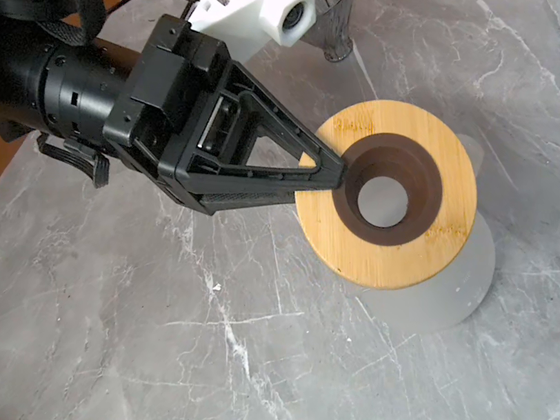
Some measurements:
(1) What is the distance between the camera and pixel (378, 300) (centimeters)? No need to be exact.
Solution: About 35 cm.
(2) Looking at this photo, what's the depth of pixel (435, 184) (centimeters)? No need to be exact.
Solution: About 24 cm.
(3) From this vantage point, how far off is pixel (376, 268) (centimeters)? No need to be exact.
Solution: About 24 cm.
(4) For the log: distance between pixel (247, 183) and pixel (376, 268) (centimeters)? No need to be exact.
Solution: About 8 cm.
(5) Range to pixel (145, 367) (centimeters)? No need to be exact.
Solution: About 43 cm.
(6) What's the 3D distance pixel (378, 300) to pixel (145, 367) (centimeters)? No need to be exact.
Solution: About 22 cm.
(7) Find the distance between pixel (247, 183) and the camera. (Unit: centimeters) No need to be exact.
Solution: About 25 cm.
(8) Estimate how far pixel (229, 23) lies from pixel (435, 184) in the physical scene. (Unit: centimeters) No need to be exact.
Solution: About 15 cm.
